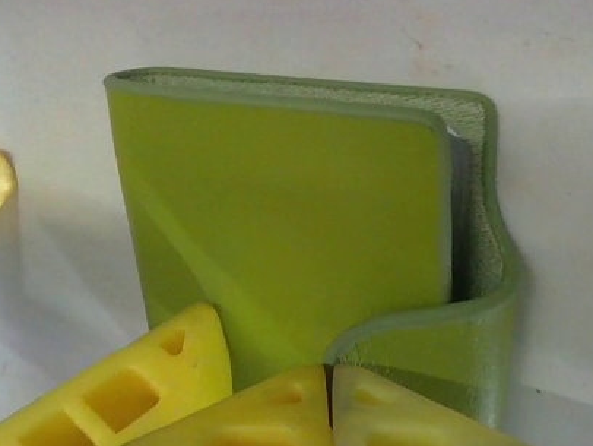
<question>What's the length of the vector from pixel [322, 309] to the card holder seen at [288, 227]?</question>
<answer>1.7 cm</answer>
<question>Say whether the card holder seen at [288, 227] is located less than 21 cm from the camera that shot this. Return a boolean.</question>
<answer>true</answer>
<question>pixel [568, 0] or pixel [373, 85] nearer to camera</question>
<answer>pixel [568, 0]</answer>
<question>Distance from camera: which is greater, pixel [528, 369] or pixel [19, 392]?</question>
<answer>pixel [19, 392]</answer>
<question>Is pixel [322, 309] farther from the camera than pixel [130, 332]? Return a boolean.</question>
<answer>false</answer>
<question>Is it more than 8.9 cm from the camera to pixel [216, 10]? Return a boolean.</question>
<answer>true</answer>
